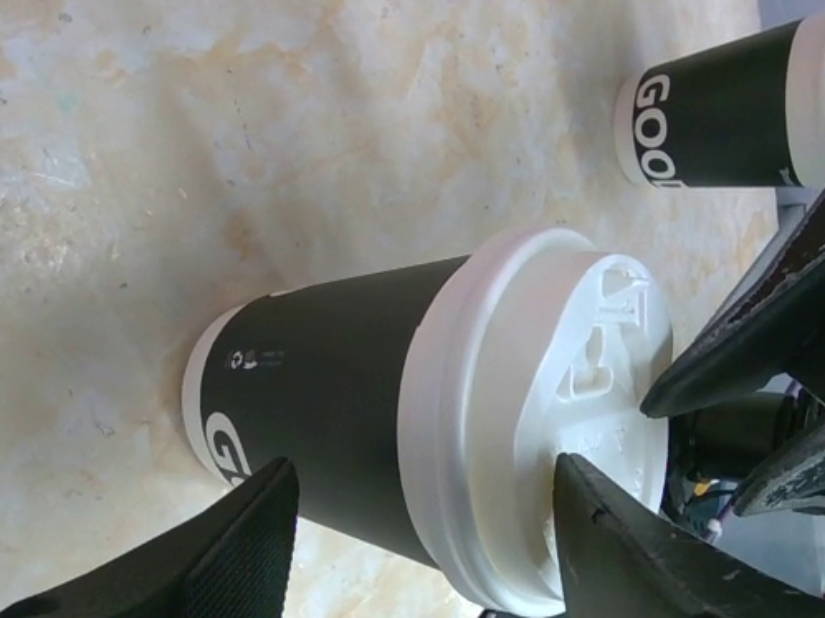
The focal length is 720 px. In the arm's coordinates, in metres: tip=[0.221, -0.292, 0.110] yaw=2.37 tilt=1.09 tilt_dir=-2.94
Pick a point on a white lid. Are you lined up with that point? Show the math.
White lid: at (541, 354)
Where the gripper would land, going straight down: (423, 472)
Error right in the picture ~ 0.002 m
Error up in the picture ~ 0.025 m
Picture right, in the arm's axes = (cos(yaw), sin(yaw)) = (cos(2.37), sin(2.37)) = (-0.717, 0.697)
Picture up, in the arm's axes = (-sin(yaw), cos(yaw)) = (-0.697, -0.717)
Move = error right * picture right + error up * picture up = 0.002 * (-0.717, 0.697) + 0.025 * (-0.697, -0.717) = (-0.019, -0.017) m
Goal = tip + move = (0.221, -0.292) + (-0.019, -0.017) = (0.202, -0.309) m
Distance to move = sqrt((-0.019)**2 + (-0.017)**2) = 0.025 m
Lined up (within 0.02 m)? 0.025 >= 0.02, so no
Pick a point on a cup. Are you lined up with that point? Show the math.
Cup: at (749, 114)
Where the gripper would land, going straight down: (423, 472)
Error right in the picture ~ 0.252 m
Error up in the picture ~ 0.139 m
Picture right, in the arm's axes = (cos(yaw), sin(yaw)) = (cos(2.37), sin(2.37)) = (-0.717, 0.697)
Picture up, in the arm's axes = (-sin(yaw), cos(yaw)) = (-0.697, -0.717)
Move = error right * picture right + error up * picture up = 0.252 * (-0.717, 0.697) + 0.139 * (-0.697, -0.717) = (-0.278, 0.076) m
Goal = tip + move = (0.221, -0.292) + (-0.278, 0.076) = (-0.057, -0.216) m
Distance to move = sqrt((-0.278)**2 + 0.076**2) = 0.288 m
Lined up (within 0.02 m)? 0.288 >= 0.02, so no
